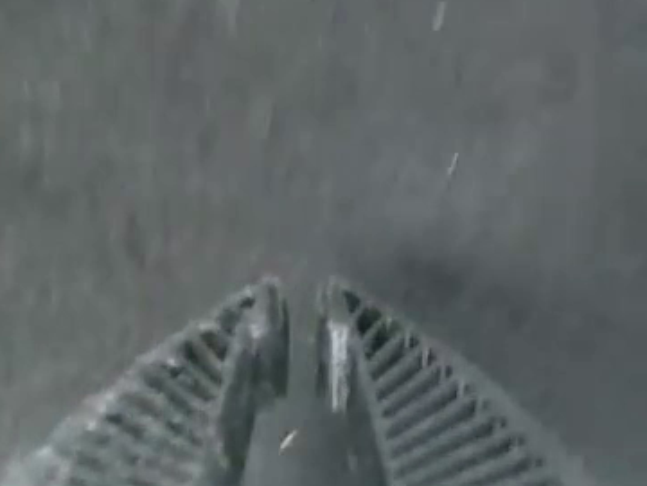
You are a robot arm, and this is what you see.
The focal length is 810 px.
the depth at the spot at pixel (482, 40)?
About 169mm

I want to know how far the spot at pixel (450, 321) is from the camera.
About 163mm

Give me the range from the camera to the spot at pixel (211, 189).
About 161mm

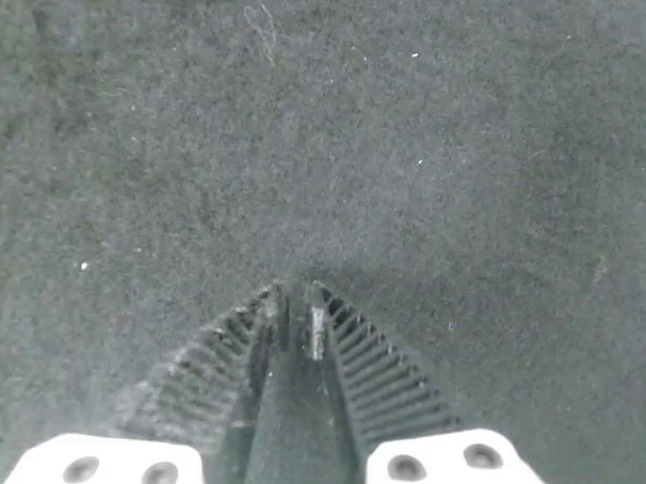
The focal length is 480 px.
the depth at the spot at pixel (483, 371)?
About 154mm

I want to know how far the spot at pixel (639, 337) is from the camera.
About 160mm

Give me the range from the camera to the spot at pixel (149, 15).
About 149mm

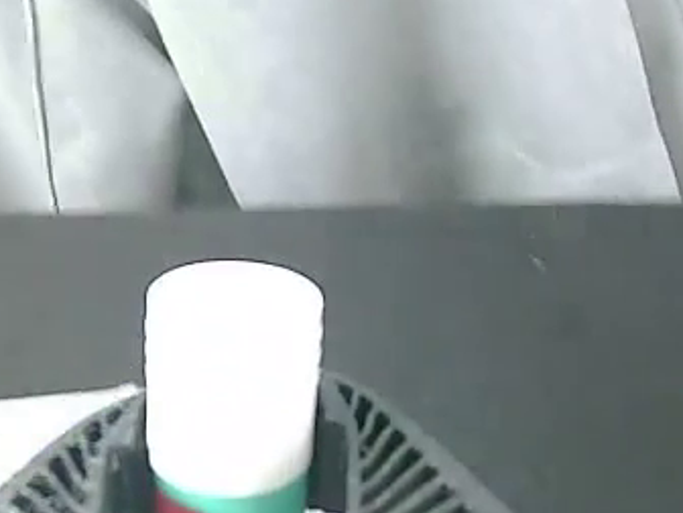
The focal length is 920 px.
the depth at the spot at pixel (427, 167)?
About 727mm

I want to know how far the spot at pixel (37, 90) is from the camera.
About 698mm

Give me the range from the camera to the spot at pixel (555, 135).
About 681mm

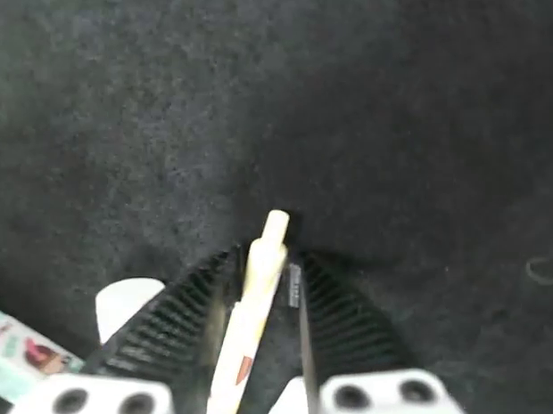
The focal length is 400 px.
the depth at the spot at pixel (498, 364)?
About 117mm

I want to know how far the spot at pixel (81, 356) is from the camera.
About 151mm

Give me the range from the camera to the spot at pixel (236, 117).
About 110mm

